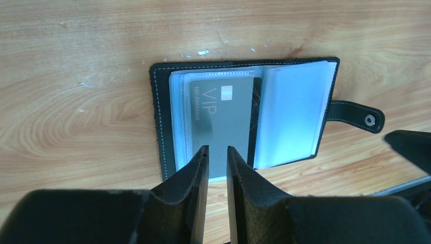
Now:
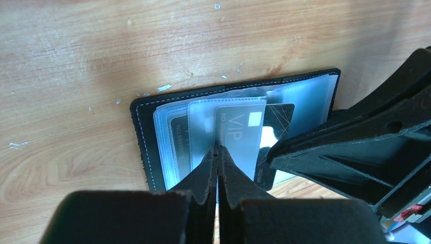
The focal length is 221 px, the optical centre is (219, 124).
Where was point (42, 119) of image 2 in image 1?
[107, 66]
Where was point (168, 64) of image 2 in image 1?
[209, 32]
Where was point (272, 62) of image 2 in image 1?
[295, 42]
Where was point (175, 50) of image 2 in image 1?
[215, 20]
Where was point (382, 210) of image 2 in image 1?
moved
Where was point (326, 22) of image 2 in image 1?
[344, 11]
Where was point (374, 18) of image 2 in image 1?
[390, 12]
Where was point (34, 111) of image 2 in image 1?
[103, 57]
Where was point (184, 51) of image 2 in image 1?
[223, 23]
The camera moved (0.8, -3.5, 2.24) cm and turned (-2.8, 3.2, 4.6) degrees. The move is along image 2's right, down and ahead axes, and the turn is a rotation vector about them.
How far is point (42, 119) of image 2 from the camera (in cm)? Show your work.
In image 1: (107, 66)
Lens distortion: small
Without the rotation = (107, 66) rotated by (2.8, -3.2, -4.6) degrees = (84, 62)
Parallax in y = 62 − 119 = -57 px
Pixels from centre = 62 − 124 = -62 px
Depth = (focal length × move down − pixels from centre × move ahead) / parallax = (221 × (-3.5) − (-62) × 2.24) / (-57) = (-773.5 − (-138.88)) / (-57) = -634.62 / (-57) = 11.1 cm
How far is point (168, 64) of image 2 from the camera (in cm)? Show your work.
In image 1: (209, 32)
Lens distortion: small
Without the rotation = (209, 32) rotated by (2.8, -3.2, -4.6) degrees = (188, 20)
Parallax in y = 20 − 64 = -44 px
Pixels from centre = 20 − 124 = -104 px
Depth = (focal length × move down − pixels from centre × move ahead) / parallax = (221 × (-3.5) − (-104) × 2.24) / (-44) = (-773.5 − (-232.96)) / (-44) = -540.54 / (-44) = 12.3 cm
